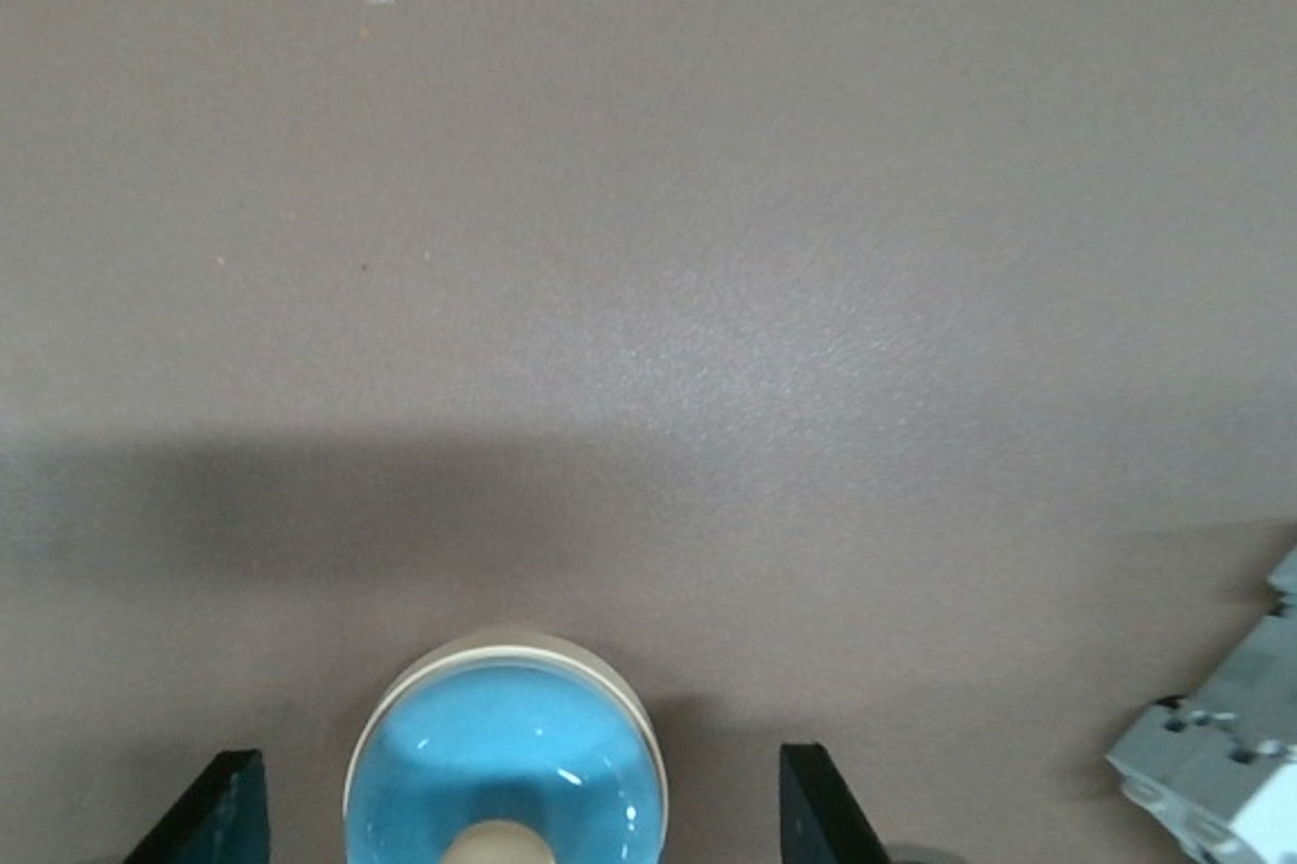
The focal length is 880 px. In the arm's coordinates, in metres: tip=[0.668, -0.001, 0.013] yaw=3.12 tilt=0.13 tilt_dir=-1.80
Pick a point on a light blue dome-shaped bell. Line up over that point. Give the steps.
Light blue dome-shaped bell: pixel (508, 774)
Spot straight below the gripper: (522, 763)
Gap right in the image: about -0.002 m
Gap up in the image: about 0.003 m
Image right, in the arm's axes = (cos(yaw), sin(yaw)) = (cos(3.12), sin(3.12)) = (-1.000, 0.022)
Image up, in the arm's axes = (-sin(yaw), cos(yaw)) = (-0.022, -1.000)
Move = gap right * image right + gap up * image up = -0.002 * (-1.000, 0.022) + 0.003 * (-0.022, -1.000) = (0.002, -0.003) m
Target = tip + move = (0.668, -0.001) + (0.002, -0.003) = (0.670, -0.004) m
Length of the move = sqrt(0.002^2 + (-0.003)^2) = 0.004 m
Lined up to begin with (within 0.02 m)? 0.004 < 0.02, so yes
